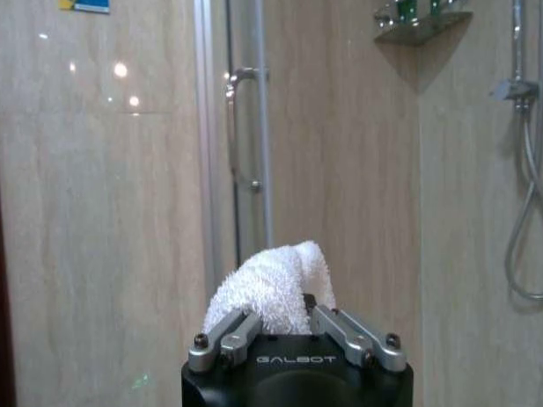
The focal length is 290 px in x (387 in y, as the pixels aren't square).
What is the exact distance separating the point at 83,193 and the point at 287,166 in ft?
1.99

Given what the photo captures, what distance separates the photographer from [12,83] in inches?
29.03

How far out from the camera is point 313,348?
0.14 metres

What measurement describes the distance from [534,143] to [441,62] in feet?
1.27

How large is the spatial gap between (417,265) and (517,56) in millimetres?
608

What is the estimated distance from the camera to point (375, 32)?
108.5 centimetres

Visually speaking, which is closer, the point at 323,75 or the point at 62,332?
the point at 62,332

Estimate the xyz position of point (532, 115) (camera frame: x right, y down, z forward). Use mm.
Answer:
(719, -181, 786)

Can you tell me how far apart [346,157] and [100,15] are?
83.2cm

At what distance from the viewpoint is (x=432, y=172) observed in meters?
1.08

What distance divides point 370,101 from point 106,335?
3.447 feet

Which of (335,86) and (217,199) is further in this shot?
(335,86)

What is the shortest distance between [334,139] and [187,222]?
0.55 m

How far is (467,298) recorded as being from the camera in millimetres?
958

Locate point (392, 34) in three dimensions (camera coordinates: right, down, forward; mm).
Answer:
(453, -476, 1077)

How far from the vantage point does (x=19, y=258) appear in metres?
0.74

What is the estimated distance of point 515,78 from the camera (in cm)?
79.4

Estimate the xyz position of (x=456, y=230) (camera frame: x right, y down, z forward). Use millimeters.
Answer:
(648, 72, 996)

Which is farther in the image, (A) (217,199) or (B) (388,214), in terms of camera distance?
(B) (388,214)

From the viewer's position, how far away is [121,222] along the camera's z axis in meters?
0.81

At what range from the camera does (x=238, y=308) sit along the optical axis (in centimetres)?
17.0
